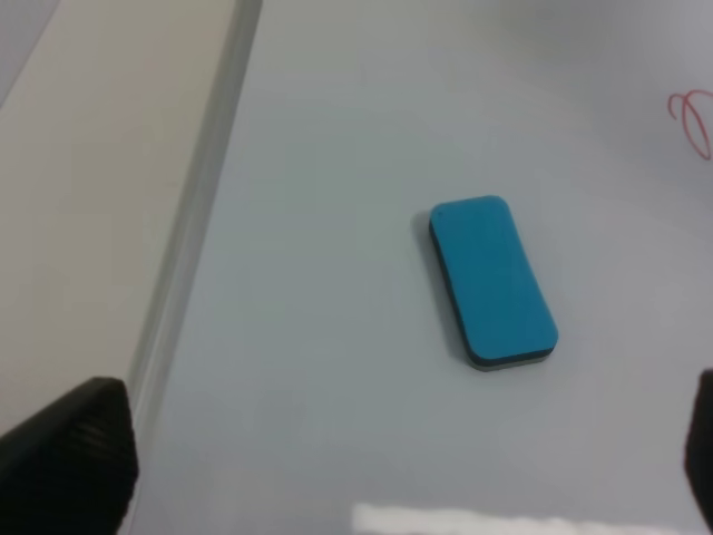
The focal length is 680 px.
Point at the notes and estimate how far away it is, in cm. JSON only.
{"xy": [693, 122], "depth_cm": 47.0}
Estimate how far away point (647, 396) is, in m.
0.377
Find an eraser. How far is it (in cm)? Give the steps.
Position in the image: (492, 279)
Edge pixels: (468, 198), (518, 364)
Span in pixels = sqrt((518 - 468)**2 + (364 - 198)**2) = 173 px
Actual span ~ 10.8 cm
Distance from the camera = focal length * actual span / span in pixels = 680 * 10.8 / 173 = 42.5 cm
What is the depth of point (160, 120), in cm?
49.3
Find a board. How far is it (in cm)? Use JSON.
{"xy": [333, 166], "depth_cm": 46.1}
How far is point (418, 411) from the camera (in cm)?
37.5
